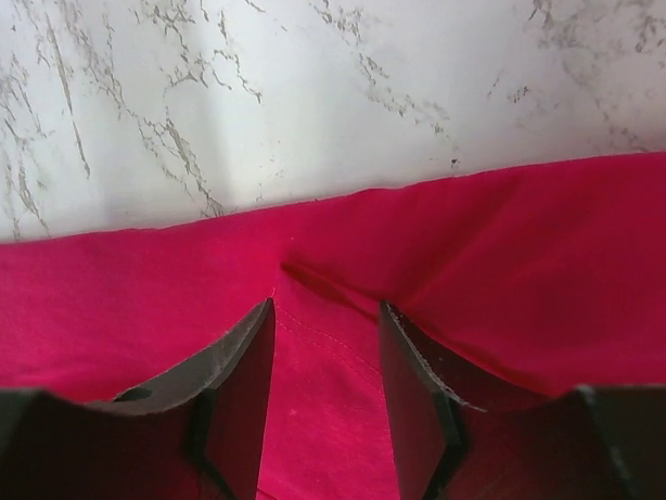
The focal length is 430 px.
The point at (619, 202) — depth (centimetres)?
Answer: The camera is 11.0 cm from the point at (619, 202).
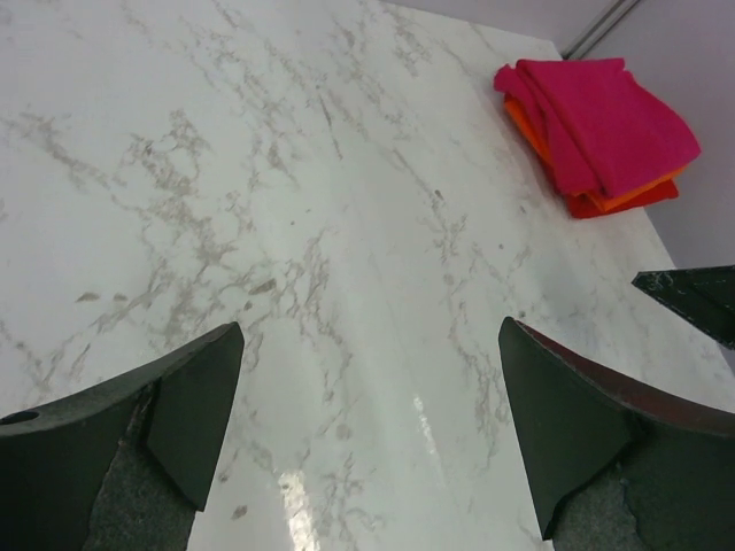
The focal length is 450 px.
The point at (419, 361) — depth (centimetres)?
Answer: The camera is 41.5 cm from the point at (419, 361).
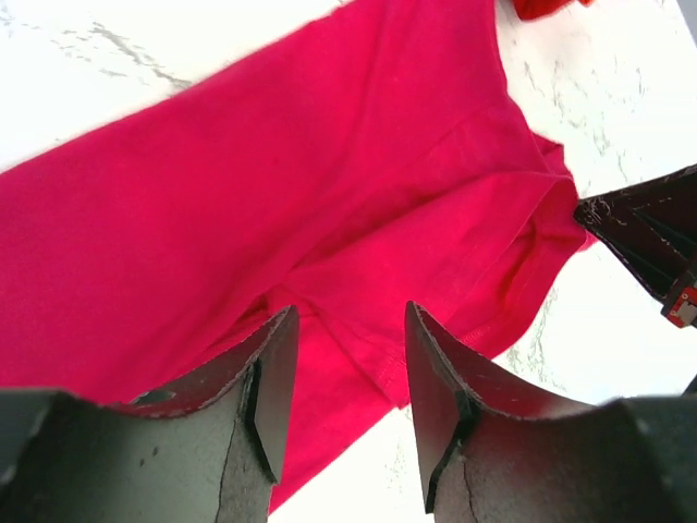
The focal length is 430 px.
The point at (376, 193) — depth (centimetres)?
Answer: The camera is 25.0 cm from the point at (376, 193).
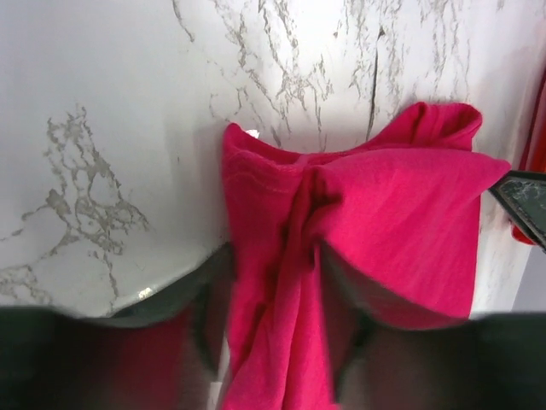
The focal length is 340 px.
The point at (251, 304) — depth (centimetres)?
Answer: The camera is 15.8 cm from the point at (251, 304).
